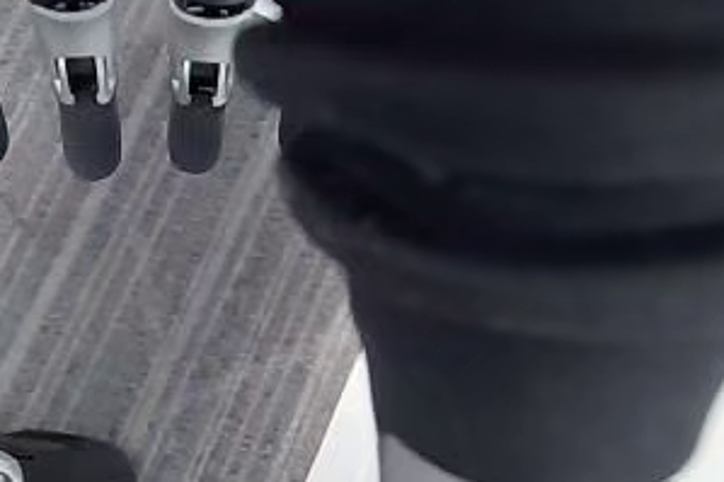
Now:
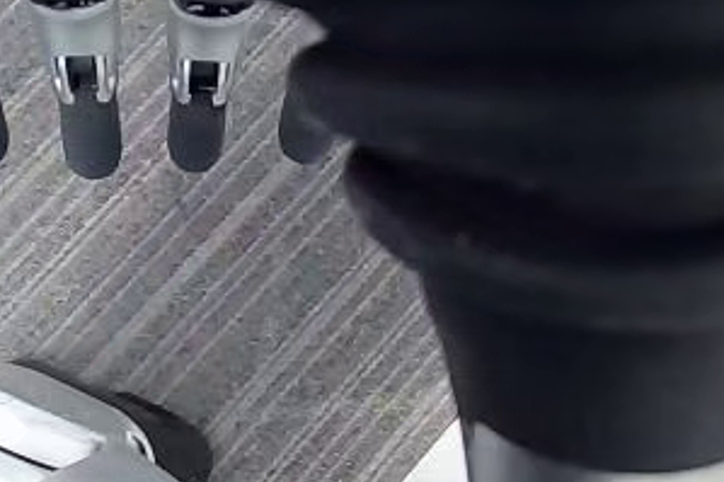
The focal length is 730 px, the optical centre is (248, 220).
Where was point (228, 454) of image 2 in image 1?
[149, 457]
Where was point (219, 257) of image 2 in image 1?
[80, 265]
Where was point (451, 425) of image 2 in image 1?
[361, 358]
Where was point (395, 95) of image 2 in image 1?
on the gripper
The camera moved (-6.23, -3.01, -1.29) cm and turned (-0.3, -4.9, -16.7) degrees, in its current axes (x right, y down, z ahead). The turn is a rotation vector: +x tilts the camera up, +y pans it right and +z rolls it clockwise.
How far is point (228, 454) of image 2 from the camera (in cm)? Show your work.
Same point in image 1: (149, 457)
Lens distortion: small
Without the rotation = (149, 457) rotated by (0.3, 4.9, 16.7) degrees = (149, 421)
Parallax in x = 149 − 228 = -79 px
Pixels from centre = 149 − 248 = -99 px
Depth = (focal length × move right − pixels from centre × move ahead) / parallax = (730 × (-6.23) − (-99) × (-1.29)) / (-79) = (-4547.9 − 127.71) / (-79) = -4675.61 / (-79) = 59.2 cm
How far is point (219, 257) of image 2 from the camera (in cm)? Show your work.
Same point in image 1: (80, 265)
Lens distortion: small
Without the rotation = (80, 265) rotated by (0.3, 4.9, 16.7) degrees = (139, 220)
Parallax in x = 139 − 219 = -80 px
Pixels from centre = 139 − 248 = -109 px
Depth = (focal length × move right − pixels from centre × move ahead) / parallax = (730 × (-6.23) − (-109) × (-1.29)) / (-80) = (-4547.9 − 140.61) / (-80) = -4688.51 / (-80) = 58.6 cm
